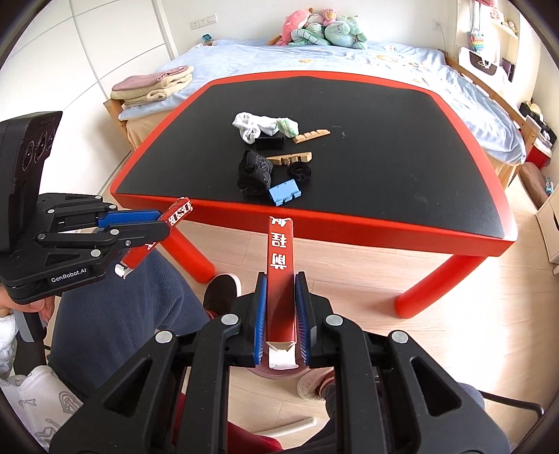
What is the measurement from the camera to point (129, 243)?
0.415ft

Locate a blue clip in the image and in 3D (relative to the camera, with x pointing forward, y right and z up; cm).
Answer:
[284,191], at (23.8, 0.6, 3.9)

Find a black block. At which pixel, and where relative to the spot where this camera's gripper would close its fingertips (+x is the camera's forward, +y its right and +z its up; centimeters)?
(269, 142), offset (16.6, -1.4, 15.8)

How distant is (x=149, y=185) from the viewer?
0.302 meters

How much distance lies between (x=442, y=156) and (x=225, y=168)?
34.1 centimetres

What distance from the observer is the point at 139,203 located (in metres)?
0.306

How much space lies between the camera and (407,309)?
50.2 centimetres

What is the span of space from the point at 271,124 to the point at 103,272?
0.292 meters

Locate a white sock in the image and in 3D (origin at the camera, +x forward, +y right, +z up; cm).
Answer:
(254, 123), at (29.8, -3.7, 15.6)

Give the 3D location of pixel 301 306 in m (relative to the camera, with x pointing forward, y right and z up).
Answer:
(0.090, 0.010, -0.035)

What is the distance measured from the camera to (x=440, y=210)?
20.8 cm

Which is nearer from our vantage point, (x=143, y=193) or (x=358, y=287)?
(x=143, y=193)

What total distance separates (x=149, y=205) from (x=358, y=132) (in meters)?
0.354

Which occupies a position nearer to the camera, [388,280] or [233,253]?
[388,280]

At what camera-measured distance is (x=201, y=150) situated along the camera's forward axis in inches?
12.92

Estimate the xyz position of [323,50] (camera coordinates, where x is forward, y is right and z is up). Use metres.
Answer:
(0.905, 0.255, 1.002)

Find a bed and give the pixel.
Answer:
(367,59)

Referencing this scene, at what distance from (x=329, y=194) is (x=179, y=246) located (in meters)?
0.445

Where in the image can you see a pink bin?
[279,375]

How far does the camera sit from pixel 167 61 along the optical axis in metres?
1.350

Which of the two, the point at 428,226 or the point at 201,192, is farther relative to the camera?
the point at 201,192

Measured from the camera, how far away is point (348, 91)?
401 mm
